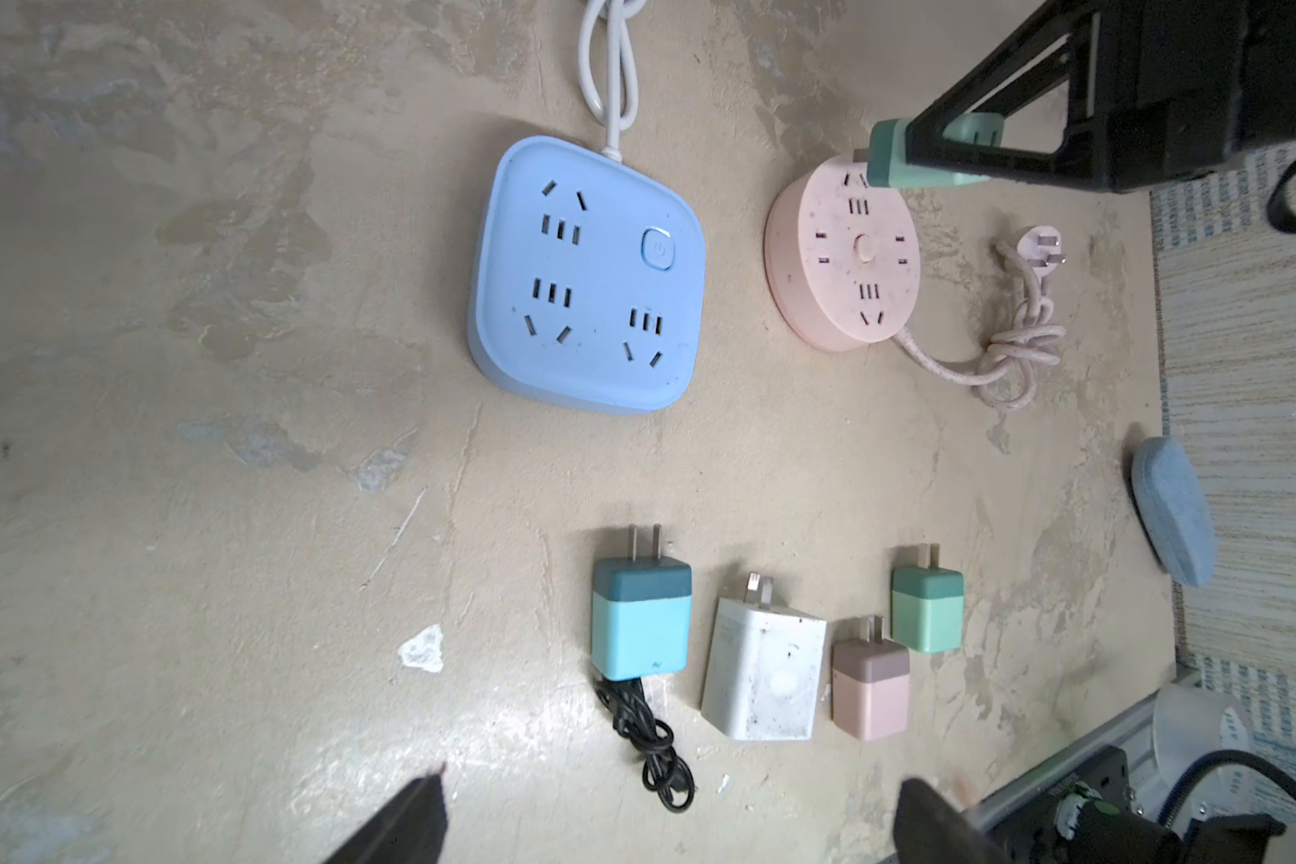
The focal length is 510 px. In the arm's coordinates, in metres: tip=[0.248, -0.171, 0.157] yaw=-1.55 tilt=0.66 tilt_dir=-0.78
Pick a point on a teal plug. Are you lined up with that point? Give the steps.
Teal plug: at (641, 587)
Where the gripper would land, going straight down: (514, 565)
Gap right in the picture ≈ 0.050 m
Gap up in the picture ≈ -0.011 m
Picture right, in the arm's axes = (cos(yaw), sin(yaw)) = (cos(-1.55), sin(-1.55)) = (0.021, -1.000)
Picture up, in the arm's axes = (-sin(yaw), cos(yaw)) = (1.000, 0.021)
Move = gap right × picture right + gap up × picture up = 0.050 × (0.021, -1.000) + (-0.011) × (1.000, 0.021) = (-0.010, -0.050) m
Target = tip + move = (0.248, -0.171) + (-0.010, -0.050) = (0.238, -0.221) m
Distance to move = √((-0.010)² + (-0.050)²) = 0.051 m
Lined up (within 0.02 m)? 0.051 ≥ 0.02, so no
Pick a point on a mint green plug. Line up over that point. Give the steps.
Mint green plug: at (927, 597)
Where the gripper would land, going straight down: (514, 565)
Gap right in the picture ≈ 0.247 m
Gap up in the picture ≈ -0.045 m
Picture right, in the arm's axes = (cos(yaw), sin(yaw)) = (cos(-1.55), sin(-1.55)) = (0.021, -1.000)
Picture up, in the arm's axes = (-sin(yaw), cos(yaw)) = (1.000, 0.021)
Move = gap right × picture right + gap up × picture up = 0.247 × (0.021, -1.000) + (-0.045) × (1.000, 0.021) = (-0.040, -0.248) m
Target = tip + move = (0.248, -0.171) + (-0.040, -0.248) = (0.208, -0.419) m
Distance to move = √((-0.040)² + (-0.248)²) = 0.251 m
Already lined up (within 0.02 m)? 0.251 ≥ 0.02, so no
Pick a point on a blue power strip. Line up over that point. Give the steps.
Blue power strip: at (590, 256)
Where the gripper would land, going straight down: (514, 565)
Gap right in the picture ≈ 0.024 m
Gap up in the picture ≈ 0.118 m
Picture right, in the arm's axes = (cos(yaw), sin(yaw)) = (cos(-1.55), sin(-1.55)) = (0.021, -1.000)
Picture up, in the arm's axes = (-sin(yaw), cos(yaw)) = (1.000, 0.021)
Move = gap right × picture right + gap up × picture up = 0.024 × (0.021, -1.000) + 0.118 × (1.000, 0.021) = (0.119, -0.022) m
Target = tip + move = (0.248, -0.171) + (0.119, -0.022) = (0.367, -0.193) m
Distance to move = √(0.119² + (-0.022)²) = 0.121 m
Already lined up (within 0.02 m)? 0.121 ≥ 0.02, so no
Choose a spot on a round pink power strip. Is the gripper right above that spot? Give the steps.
Round pink power strip: at (840, 243)
Where the gripper would land, going straight down: (514, 565)
Gap right in the picture ≈ 0.175 m
Gap up in the picture ≈ 0.151 m
Picture right, in the arm's axes = (cos(yaw), sin(yaw)) = (cos(-1.55), sin(-1.55)) = (0.021, -1.000)
Picture up, in the arm's axes = (-sin(yaw), cos(yaw)) = (1.000, 0.021)
Move = gap right × picture right + gap up × picture up = 0.175 × (0.021, -1.000) + 0.151 × (1.000, 0.021) = (0.155, -0.172) m
Target = tip + move = (0.248, -0.171) + (0.155, -0.172) = (0.403, -0.343) m
Distance to move = √(0.155² + (-0.172)²) = 0.232 m
Lined up (within 0.02 m)? 0.232 ≥ 0.02, so no
